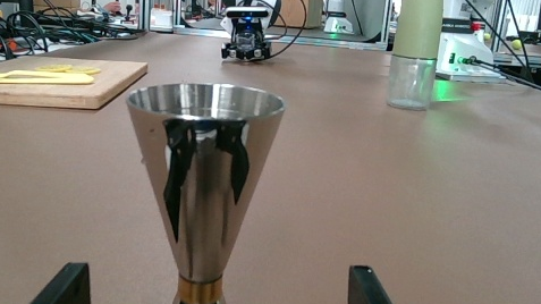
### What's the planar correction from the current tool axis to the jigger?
Left 1 millimeter / up 59 millimeters

